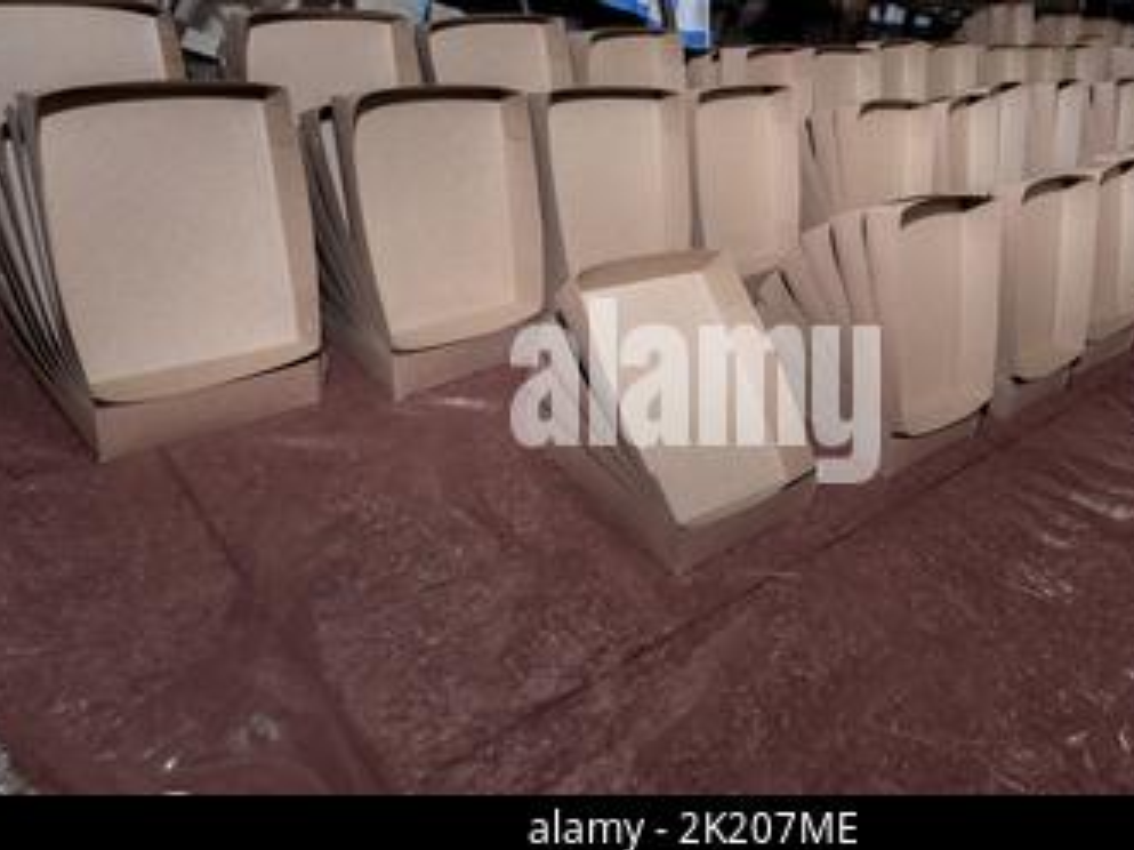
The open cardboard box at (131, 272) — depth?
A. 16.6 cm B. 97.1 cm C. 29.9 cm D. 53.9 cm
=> B
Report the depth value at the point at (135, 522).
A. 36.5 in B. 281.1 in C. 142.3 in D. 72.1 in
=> A
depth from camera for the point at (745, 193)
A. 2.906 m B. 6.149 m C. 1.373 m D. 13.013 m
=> C
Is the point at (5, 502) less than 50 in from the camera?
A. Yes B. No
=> A
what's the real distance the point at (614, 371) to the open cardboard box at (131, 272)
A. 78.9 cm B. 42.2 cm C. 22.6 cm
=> B
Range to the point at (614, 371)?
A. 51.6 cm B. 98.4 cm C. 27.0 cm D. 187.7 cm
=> B
